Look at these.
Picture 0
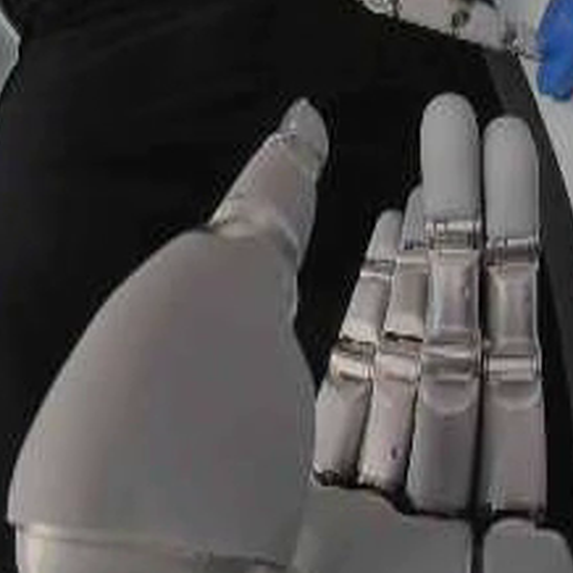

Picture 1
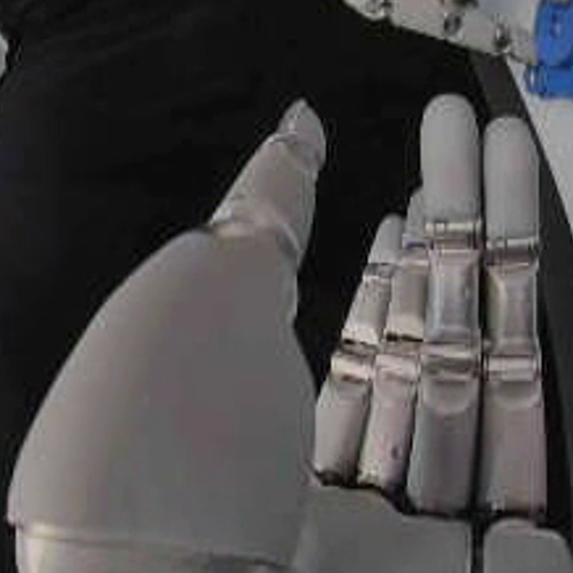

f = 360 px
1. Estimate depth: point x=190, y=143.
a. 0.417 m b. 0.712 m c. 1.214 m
b.
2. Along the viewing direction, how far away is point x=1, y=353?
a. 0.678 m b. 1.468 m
a.
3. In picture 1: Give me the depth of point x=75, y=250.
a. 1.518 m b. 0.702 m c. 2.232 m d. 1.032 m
b.
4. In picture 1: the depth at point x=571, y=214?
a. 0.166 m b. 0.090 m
a.
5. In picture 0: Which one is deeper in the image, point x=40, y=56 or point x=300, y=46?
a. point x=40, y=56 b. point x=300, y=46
a.
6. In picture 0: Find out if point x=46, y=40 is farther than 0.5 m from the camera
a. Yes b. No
a.
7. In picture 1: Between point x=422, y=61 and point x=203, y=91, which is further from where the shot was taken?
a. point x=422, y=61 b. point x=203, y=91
b.
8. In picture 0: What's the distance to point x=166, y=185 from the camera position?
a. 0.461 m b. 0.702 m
b.
